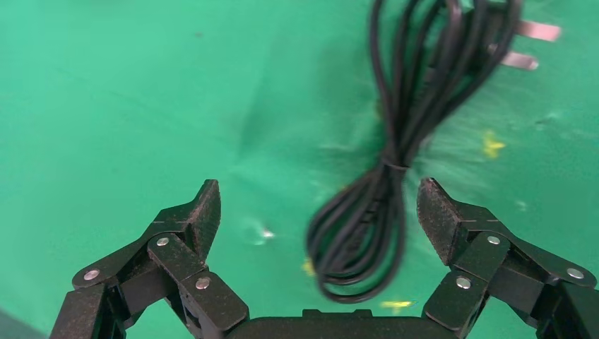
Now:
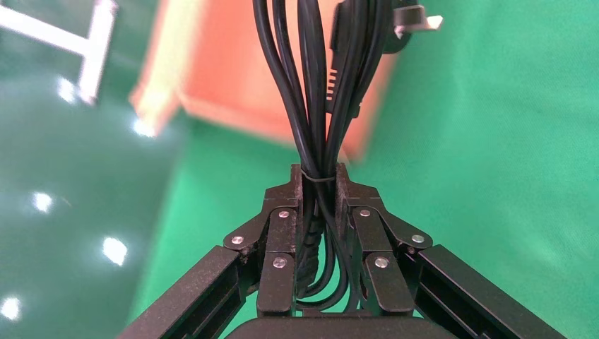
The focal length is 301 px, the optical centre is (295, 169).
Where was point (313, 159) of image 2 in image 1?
moved
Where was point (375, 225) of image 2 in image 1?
on the gripper
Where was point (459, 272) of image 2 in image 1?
on the gripper
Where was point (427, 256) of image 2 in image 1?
on the gripper
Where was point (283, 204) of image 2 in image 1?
on the gripper
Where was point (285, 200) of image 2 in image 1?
on the gripper
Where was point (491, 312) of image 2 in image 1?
on the gripper
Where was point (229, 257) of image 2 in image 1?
on the gripper
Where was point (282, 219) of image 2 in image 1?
on the gripper
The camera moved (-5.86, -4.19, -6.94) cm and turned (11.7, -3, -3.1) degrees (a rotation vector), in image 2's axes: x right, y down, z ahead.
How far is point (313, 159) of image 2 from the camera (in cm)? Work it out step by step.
Same point in image 1: it moved, so can't triangulate
Depth ≈ 14.2 cm
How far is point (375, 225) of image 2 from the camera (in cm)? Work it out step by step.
Same point in image 1: it moves with the camera, so can't triangulate
Depth ≈ 10.8 cm
